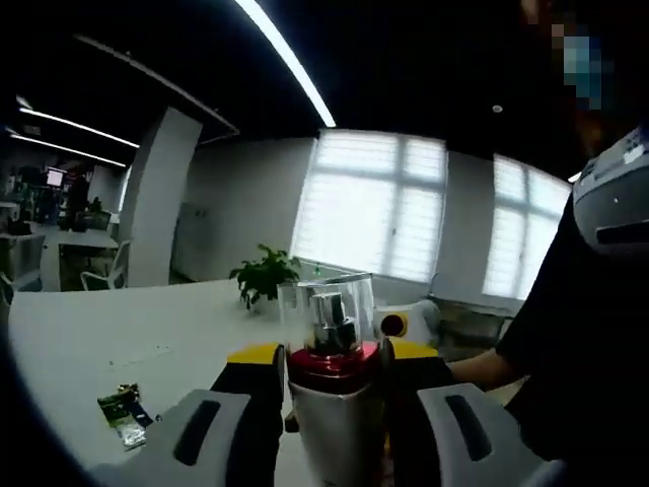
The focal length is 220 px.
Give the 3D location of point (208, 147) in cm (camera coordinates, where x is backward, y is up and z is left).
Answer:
(-324.2, 178.0, 223.0)

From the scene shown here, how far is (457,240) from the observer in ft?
7.244

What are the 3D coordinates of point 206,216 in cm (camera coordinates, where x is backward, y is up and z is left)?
(-308.6, 44.8, 199.7)

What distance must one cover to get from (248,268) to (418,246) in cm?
196.7

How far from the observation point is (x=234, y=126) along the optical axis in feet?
9.307

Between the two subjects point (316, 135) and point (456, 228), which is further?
point (316, 135)

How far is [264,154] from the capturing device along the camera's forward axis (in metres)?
2.918

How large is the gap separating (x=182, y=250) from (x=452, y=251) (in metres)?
4.147

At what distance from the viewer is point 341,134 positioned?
8.817 ft

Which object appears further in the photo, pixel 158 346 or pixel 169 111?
pixel 169 111

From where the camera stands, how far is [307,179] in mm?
2746

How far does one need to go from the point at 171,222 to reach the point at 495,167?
453.2 centimetres

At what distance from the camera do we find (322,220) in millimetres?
2689

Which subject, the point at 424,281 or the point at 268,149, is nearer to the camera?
the point at 424,281

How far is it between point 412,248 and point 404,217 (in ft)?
1.217

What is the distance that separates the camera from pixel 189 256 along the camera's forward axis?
312.4 cm

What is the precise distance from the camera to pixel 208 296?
107.9 centimetres
